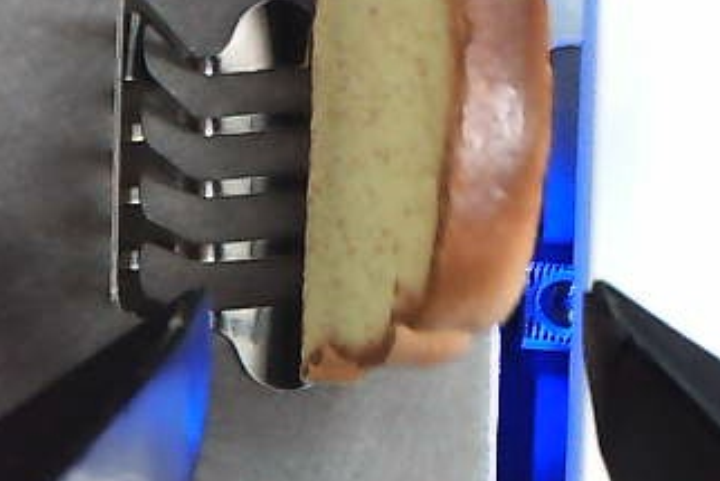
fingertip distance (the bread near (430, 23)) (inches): 2.7
